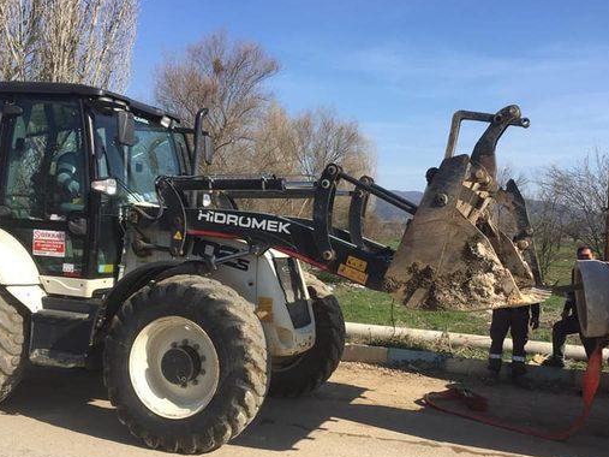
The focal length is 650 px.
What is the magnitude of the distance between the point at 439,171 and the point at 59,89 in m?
3.25

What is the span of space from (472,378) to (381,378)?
1066 mm

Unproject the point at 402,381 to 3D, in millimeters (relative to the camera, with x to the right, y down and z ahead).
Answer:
(1094, 1701, 7132)

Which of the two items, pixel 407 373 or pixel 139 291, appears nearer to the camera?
pixel 139 291

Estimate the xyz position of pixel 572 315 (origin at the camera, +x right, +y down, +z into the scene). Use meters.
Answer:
(2.99, 0.97, 7.14)

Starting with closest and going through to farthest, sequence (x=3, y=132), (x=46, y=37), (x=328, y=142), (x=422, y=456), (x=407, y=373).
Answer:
1. (x=422, y=456)
2. (x=3, y=132)
3. (x=407, y=373)
4. (x=46, y=37)
5. (x=328, y=142)

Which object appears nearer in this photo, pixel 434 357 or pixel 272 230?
pixel 272 230

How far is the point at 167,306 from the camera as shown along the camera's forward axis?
4.86 metres

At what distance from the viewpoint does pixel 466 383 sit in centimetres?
718

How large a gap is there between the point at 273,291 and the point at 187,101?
25.3 m

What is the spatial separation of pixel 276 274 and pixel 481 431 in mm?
2213

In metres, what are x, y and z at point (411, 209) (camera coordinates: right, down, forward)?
(0.86, -0.15, 5.17)

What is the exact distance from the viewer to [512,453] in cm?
495

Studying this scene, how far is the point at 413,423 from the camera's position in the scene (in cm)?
567

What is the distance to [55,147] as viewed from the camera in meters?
5.62

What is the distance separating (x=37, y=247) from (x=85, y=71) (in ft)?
24.1

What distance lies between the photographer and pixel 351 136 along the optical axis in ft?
140

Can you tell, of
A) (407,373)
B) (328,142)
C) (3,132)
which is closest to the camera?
(3,132)

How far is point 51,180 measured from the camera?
18.5 feet

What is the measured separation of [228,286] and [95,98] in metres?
1.95

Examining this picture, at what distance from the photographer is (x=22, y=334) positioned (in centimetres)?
544

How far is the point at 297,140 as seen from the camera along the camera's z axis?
1471 inches
